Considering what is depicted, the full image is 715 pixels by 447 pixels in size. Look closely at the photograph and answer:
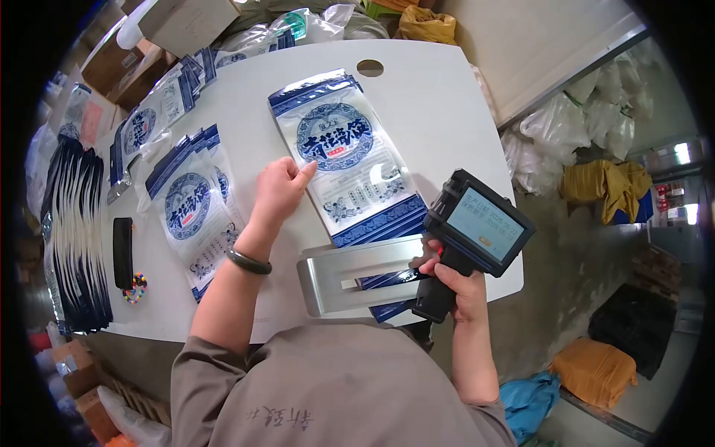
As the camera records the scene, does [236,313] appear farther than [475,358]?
No

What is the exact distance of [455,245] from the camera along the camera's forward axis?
284 mm

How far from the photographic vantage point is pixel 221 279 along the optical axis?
0.802ft

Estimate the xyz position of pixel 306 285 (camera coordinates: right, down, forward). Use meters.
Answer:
(-0.084, 0.072, 0.326)

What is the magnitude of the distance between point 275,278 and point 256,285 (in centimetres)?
7.7

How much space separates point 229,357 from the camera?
0.760 feet

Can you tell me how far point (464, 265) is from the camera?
292 mm

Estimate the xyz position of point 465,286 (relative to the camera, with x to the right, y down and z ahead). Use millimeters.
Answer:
(134, 65, 276)

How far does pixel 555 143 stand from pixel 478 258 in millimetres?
831

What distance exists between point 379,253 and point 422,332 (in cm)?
23.6

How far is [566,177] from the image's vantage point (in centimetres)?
100.3

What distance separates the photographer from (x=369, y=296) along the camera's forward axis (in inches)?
13.80

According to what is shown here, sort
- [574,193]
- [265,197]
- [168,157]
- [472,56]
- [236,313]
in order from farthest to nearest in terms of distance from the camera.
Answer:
1. [574,193]
2. [472,56]
3. [168,157]
4. [265,197]
5. [236,313]

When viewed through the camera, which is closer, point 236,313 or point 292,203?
point 236,313

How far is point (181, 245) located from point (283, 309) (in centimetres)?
22.6

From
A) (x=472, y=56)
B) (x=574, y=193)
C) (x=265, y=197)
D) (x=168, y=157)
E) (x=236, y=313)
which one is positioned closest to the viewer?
(x=236, y=313)

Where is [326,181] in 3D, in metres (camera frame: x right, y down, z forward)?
(-0.057, -0.085, 0.340)

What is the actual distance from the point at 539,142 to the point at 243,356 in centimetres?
118.4

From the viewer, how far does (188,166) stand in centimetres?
32.8

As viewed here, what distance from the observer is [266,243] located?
0.919 ft

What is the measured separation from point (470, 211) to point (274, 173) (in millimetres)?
266

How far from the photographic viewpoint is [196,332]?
219 millimetres
